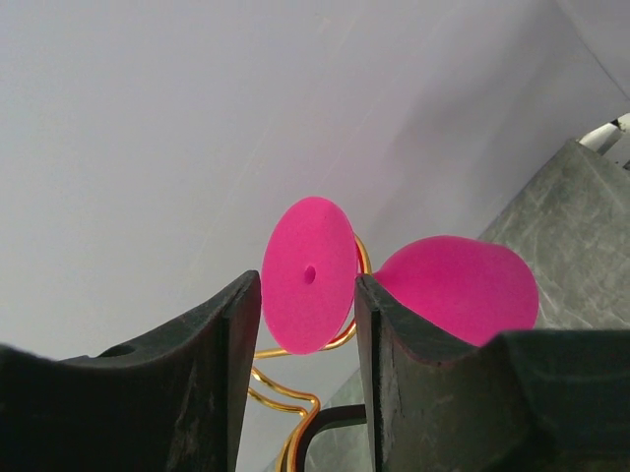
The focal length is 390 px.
I need to know: is pixel (109, 270) nearer the camera than pixel (406, 419) is? Format: JSON
Answer:
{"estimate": false}
I need to know: is pixel (550, 209) nearer the camera than pixel (547, 46) is? Format: JSON
Answer:
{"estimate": false}
I need to know: is pixel (602, 255) nearer the camera than pixel (333, 104) is? Format: JSON
Answer:
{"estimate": false}
Estimate the camera's range to pixel (25, 245). In cm, please. Format: JSON
Answer:
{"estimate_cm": 25.2}
Could you tell me how far apart pixel (602, 255) and pixel (109, 270) really are? In cm, please. Format: JSON
Answer:
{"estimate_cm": 41.7}
